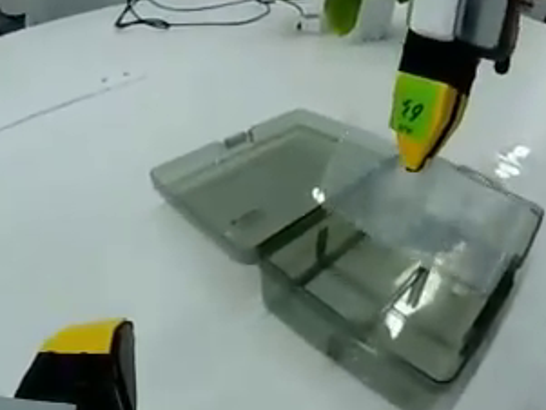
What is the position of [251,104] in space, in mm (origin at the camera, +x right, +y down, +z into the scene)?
(-27, -114, 428)

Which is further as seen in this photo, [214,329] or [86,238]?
[86,238]

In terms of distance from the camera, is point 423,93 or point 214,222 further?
point 214,222

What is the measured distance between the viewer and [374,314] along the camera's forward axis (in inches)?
8.45

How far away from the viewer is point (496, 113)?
43.8cm

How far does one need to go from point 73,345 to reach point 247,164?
0.215 m

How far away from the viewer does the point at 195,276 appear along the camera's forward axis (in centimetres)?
23.7

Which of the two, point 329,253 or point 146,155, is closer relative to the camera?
point 329,253

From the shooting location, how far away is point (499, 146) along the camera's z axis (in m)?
0.372

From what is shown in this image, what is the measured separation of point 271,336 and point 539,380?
0.521ft

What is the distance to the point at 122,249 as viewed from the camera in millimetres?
252

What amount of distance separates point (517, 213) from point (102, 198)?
1.025 ft

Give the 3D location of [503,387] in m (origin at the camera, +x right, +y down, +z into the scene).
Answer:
(0.121, 0.108, 0.168)

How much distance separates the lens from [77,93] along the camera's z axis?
1.468 feet

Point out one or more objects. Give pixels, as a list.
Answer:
- box (298,269)

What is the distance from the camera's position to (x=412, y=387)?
0.581 ft

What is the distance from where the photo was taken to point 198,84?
47.0cm

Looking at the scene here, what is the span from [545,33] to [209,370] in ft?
4.912
